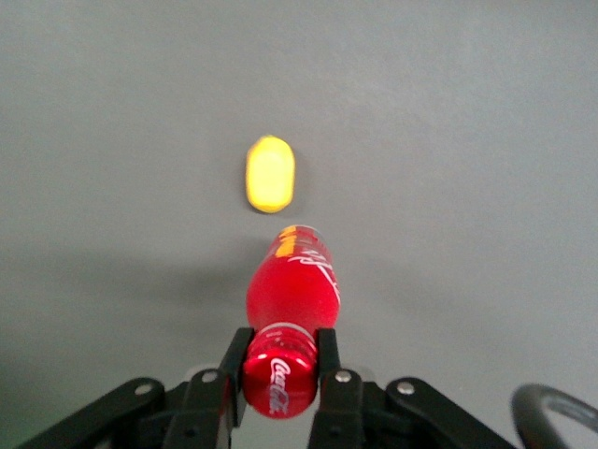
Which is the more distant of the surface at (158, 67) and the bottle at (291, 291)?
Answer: The surface at (158, 67).
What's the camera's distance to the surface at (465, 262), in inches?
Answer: 17.7 inches.
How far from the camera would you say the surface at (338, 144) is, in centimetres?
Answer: 41.6 centimetres.
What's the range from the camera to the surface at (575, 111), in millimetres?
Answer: 422 millimetres.
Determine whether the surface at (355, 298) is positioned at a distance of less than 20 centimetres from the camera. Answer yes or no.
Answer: No.
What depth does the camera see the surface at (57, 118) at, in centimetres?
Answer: 39.8 centimetres.
